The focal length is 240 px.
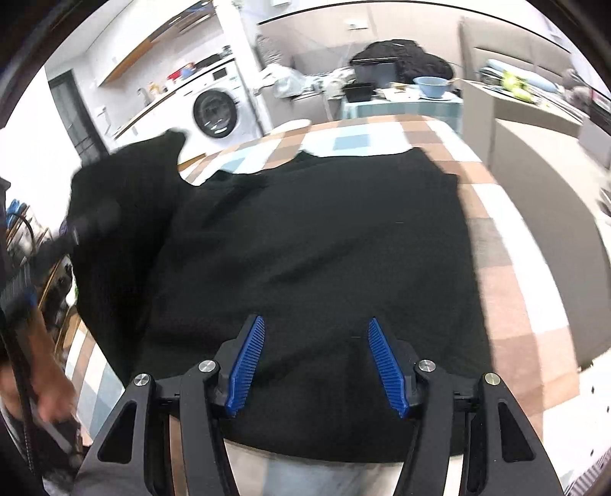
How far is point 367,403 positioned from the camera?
11.9 cm

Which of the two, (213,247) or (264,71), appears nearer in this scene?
(213,247)

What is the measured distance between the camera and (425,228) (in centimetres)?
19.1

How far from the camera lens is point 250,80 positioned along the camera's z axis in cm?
151.0

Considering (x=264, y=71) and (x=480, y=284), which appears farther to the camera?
(x=264, y=71)

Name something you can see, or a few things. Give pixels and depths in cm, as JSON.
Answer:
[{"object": "washing machine", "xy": [214, 111], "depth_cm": 170.5}, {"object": "light blue bowl", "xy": [433, 86], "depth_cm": 75.5}, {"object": "checked tablecloth", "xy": [507, 275], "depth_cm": 15.0}, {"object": "black knit garment", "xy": [312, 260], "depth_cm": 19.8}]

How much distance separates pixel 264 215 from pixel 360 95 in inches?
41.10

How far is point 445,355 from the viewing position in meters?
0.122

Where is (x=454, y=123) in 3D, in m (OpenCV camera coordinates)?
(0.669, -0.679, 0.822)

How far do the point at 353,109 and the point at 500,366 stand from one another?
1120 mm

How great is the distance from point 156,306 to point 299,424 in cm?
18.9

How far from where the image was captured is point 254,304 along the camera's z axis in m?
0.185

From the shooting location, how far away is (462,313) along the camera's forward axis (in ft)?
0.446

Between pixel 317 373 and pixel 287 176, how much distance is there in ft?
0.847

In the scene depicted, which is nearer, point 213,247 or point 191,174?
point 213,247

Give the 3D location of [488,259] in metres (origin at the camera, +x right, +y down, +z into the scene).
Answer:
(0.153, -0.004, 0.165)

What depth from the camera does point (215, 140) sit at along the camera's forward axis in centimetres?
198.4

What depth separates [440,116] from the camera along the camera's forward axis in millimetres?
824
